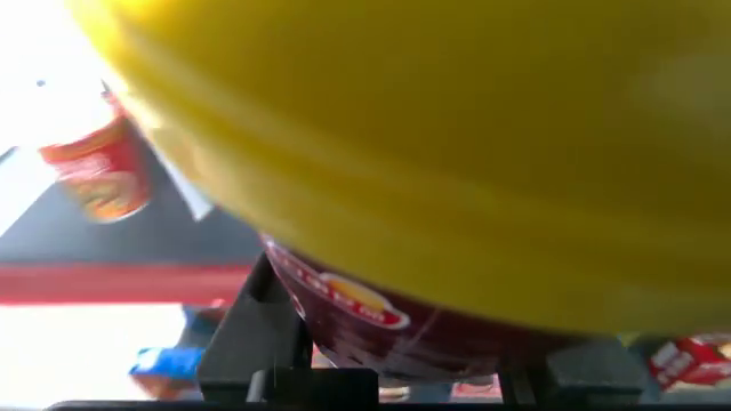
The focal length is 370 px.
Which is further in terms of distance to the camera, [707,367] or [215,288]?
[707,367]

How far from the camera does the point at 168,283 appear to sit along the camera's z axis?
0.361 meters

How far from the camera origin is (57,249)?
1.185 ft

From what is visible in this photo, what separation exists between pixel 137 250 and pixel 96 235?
0.163ft

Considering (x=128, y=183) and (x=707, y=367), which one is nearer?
(x=128, y=183)

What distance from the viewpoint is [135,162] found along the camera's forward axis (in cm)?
37.0

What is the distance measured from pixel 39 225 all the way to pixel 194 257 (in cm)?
17.0

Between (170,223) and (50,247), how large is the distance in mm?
108

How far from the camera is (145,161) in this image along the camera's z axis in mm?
385

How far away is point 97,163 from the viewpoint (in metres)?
0.343

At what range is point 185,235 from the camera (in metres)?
0.375

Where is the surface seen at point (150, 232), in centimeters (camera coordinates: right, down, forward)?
(-21.3, 2.2, 37.8)

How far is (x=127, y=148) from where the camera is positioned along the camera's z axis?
0.356 m

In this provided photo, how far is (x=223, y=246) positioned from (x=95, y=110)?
0.547ft

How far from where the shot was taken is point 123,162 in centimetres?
35.7

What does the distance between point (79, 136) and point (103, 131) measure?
0.059 ft

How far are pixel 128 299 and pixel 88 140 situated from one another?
0.157 meters

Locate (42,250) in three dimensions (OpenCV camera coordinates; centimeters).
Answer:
(-30.6, 3.9, 36.0)

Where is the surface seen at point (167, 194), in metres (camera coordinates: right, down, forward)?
(-0.215, -0.017, 0.415)

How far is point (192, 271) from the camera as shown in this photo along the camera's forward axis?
35.8cm
